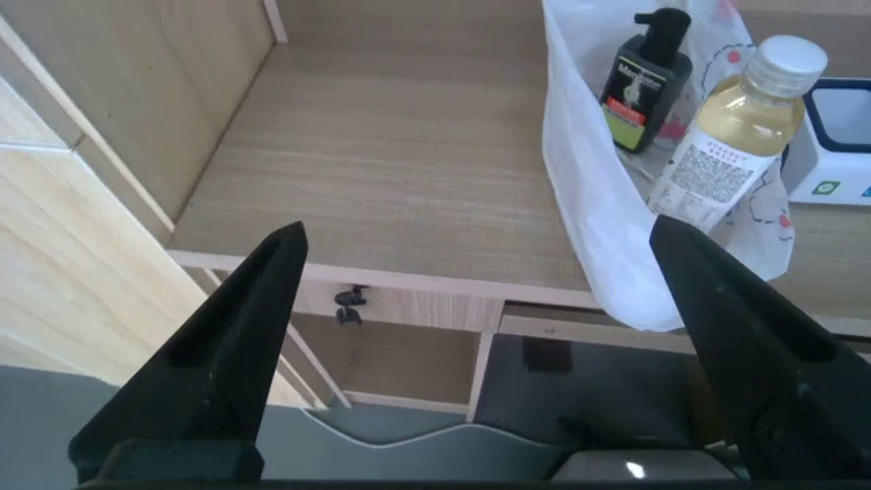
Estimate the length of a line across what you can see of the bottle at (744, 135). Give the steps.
Real span ≈ 5.8 cm
Opposite edges: (704, 105), (774, 158)
Span in pixels = √((774 - 704)² + (158 - 105)²) = 88 px
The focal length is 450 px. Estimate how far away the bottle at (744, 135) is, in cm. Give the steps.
Depth = focal length · real span / span in pixels = 450 · 5.8 / 88 = 29.7 cm
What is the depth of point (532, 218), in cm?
42.7
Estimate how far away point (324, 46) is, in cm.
57.7
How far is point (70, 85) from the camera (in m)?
0.31
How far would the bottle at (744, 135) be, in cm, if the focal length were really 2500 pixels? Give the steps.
Depth = focal length · real span / span in pixels = 2500 · 5.8 / 88 = 164.8 cm
